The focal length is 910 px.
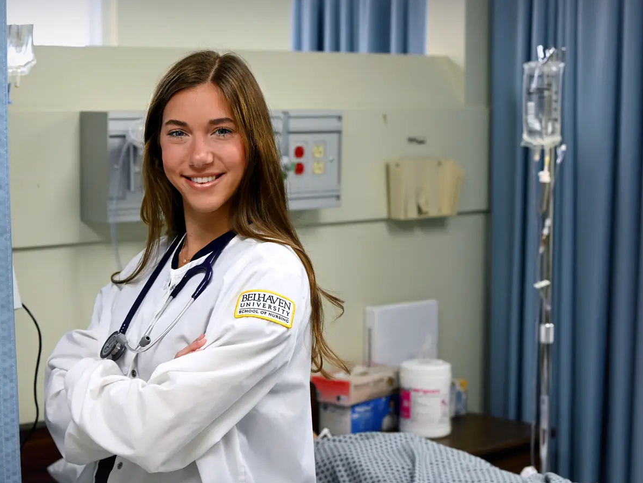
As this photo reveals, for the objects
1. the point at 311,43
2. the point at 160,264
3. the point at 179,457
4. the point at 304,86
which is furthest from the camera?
the point at 311,43

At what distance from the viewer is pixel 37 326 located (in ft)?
7.77

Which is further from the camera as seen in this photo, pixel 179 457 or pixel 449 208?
pixel 449 208

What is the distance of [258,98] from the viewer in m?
1.76

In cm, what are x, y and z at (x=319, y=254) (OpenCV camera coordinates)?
(-1, 4, 303)

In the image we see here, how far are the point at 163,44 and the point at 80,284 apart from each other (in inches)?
30.8

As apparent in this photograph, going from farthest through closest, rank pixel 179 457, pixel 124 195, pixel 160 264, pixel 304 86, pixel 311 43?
pixel 311 43
pixel 304 86
pixel 124 195
pixel 160 264
pixel 179 457

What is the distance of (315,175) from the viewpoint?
2852mm

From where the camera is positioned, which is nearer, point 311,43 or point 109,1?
point 109,1

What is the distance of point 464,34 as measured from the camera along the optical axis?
129 inches

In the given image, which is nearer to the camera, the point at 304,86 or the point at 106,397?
the point at 106,397

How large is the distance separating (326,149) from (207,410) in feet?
4.82

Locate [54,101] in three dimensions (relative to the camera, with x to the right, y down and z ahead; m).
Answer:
(-0.73, -0.38, 2.48)

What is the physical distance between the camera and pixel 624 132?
2865 mm

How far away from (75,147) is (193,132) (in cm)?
90

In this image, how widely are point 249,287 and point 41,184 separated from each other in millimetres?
1065

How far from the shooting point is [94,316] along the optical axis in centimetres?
201

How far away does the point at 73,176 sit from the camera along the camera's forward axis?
99.2 inches

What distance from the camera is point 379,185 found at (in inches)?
124

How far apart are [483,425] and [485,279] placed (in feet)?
2.08

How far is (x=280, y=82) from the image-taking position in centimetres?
292

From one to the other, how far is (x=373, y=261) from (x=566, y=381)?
0.77 m

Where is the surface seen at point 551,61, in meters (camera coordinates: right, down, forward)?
(0.71, -0.55, 2.81)
